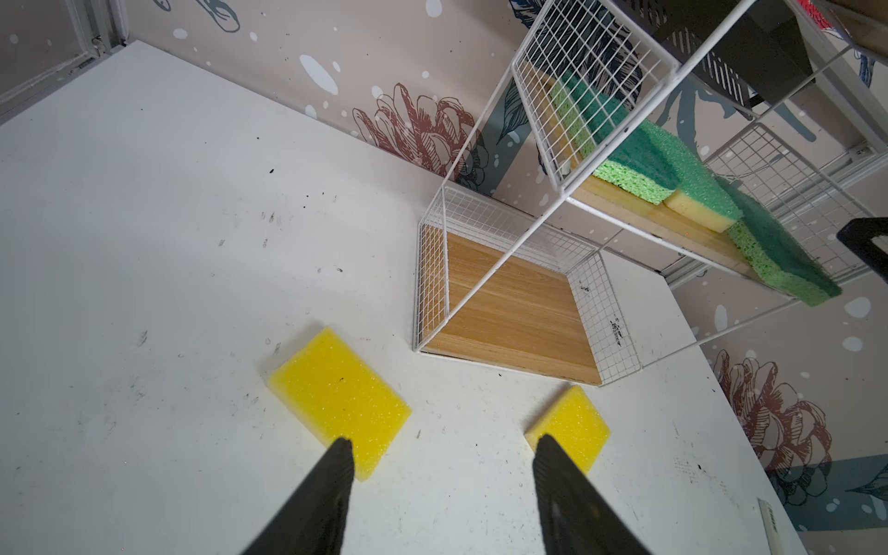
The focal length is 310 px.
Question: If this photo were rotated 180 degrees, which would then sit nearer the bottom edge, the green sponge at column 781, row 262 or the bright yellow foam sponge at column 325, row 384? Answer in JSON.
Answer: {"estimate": "the green sponge"}

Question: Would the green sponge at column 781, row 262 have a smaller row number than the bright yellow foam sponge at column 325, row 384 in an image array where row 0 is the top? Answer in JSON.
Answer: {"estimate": "yes"}

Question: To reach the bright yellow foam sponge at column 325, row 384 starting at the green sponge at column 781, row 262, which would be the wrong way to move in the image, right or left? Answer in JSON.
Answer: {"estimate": "right"}

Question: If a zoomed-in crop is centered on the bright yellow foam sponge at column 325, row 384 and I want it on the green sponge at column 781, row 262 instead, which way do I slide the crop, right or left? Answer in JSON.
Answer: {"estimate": "right"}

